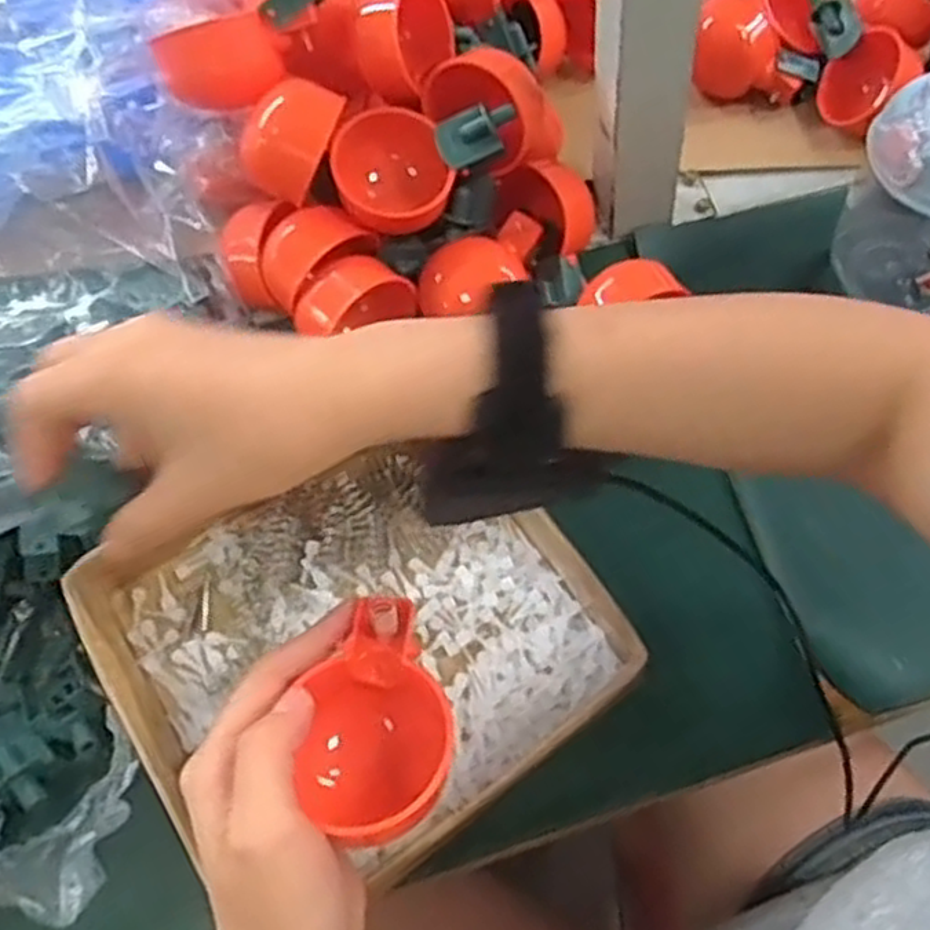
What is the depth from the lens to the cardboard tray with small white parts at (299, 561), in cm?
41.3
